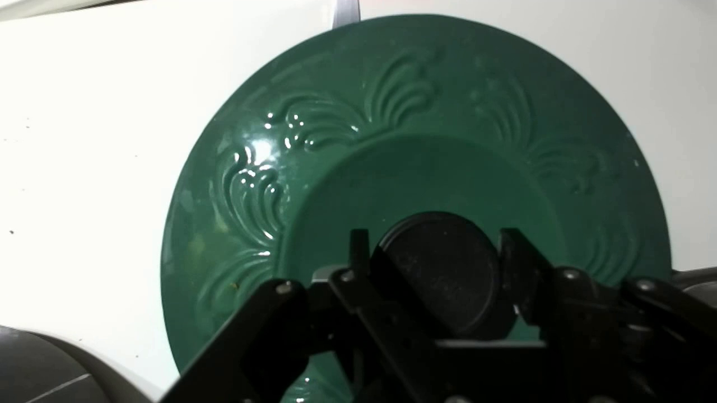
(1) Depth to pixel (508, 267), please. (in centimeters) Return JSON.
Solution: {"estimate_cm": 15.5}
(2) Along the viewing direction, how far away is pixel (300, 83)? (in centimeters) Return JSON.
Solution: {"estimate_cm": 18.4}
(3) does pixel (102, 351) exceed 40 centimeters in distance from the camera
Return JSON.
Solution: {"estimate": false}
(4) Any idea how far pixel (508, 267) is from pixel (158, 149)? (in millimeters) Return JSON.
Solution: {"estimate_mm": 207}
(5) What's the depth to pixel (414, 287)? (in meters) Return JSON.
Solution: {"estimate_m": 0.160}
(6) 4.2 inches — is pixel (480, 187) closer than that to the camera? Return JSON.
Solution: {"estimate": false}
